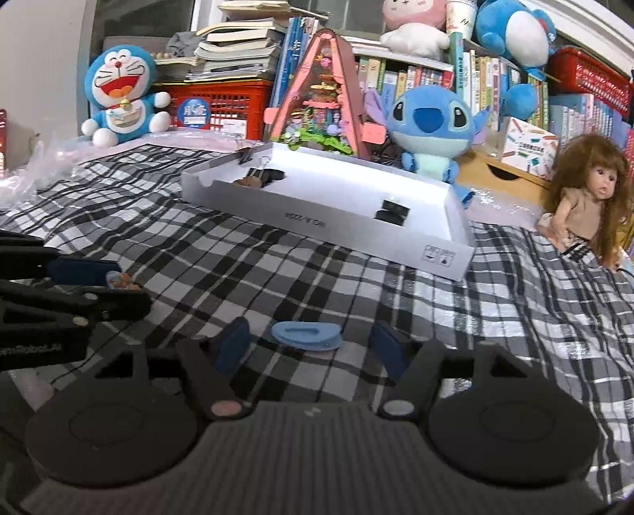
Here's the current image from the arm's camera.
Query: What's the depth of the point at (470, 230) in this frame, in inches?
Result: Depth: 10.2 in.
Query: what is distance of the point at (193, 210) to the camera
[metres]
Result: 0.278 m from the camera.
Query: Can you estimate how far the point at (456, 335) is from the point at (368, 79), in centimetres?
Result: Best guess: 52.2 cm.
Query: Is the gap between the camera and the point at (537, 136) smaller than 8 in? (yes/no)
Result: no
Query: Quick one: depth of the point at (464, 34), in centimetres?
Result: Maybe 43.2 cm.
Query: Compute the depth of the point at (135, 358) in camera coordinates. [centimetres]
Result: It's about 7.1 cm away.
